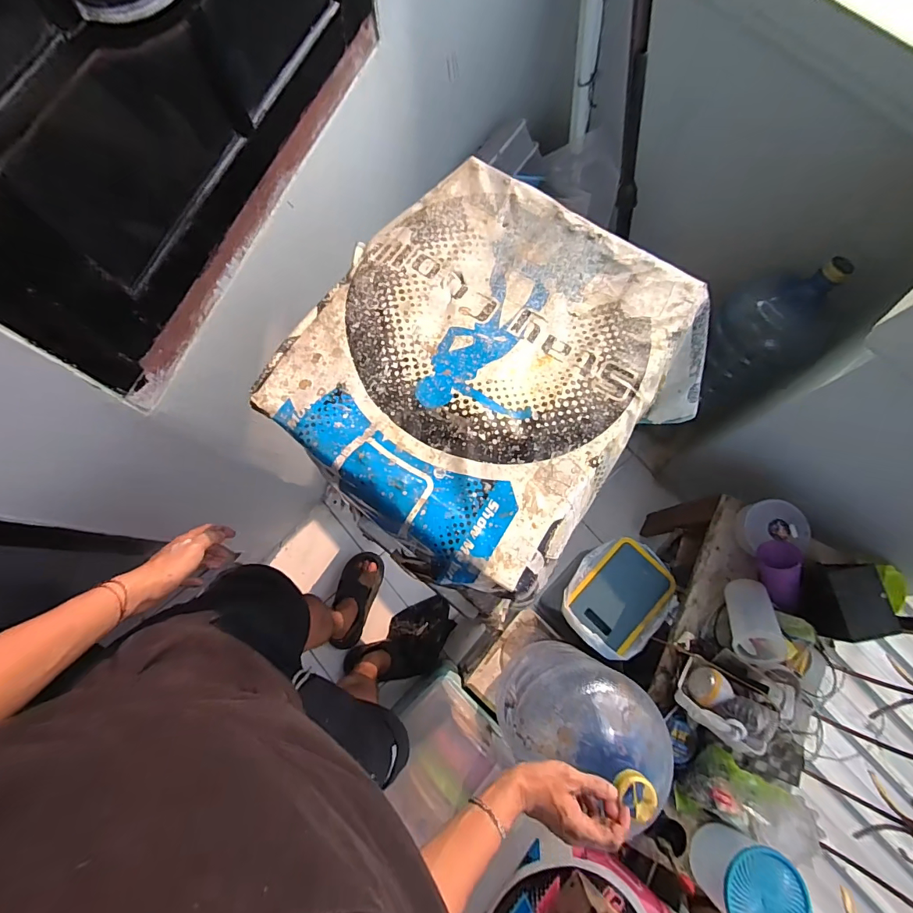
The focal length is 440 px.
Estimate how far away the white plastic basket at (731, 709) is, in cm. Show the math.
Endpoints: (678, 678), (771, 741)
True size ≈ 21.5 cm
Size in the image = √((771 − 678)² + (741 − 678)²) = 112 px
Distance from the camera = focal length × true size / size in the image = 440 × 21.5 / 112 = 84.5 cm
